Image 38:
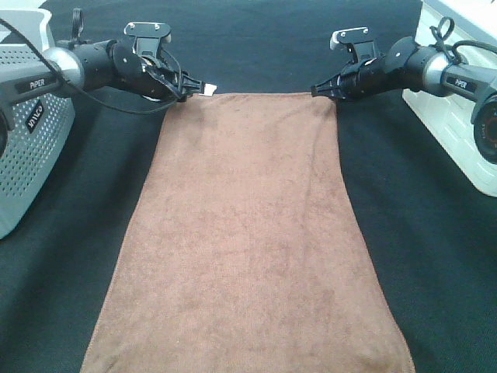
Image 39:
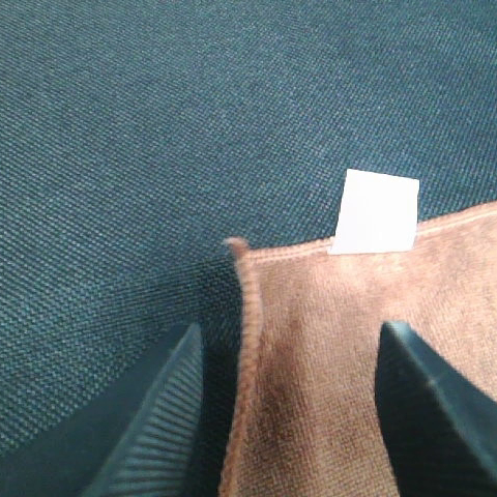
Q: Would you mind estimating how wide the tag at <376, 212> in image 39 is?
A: approx. 2.9 cm
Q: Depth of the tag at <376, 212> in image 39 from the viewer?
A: approx. 18.5 cm
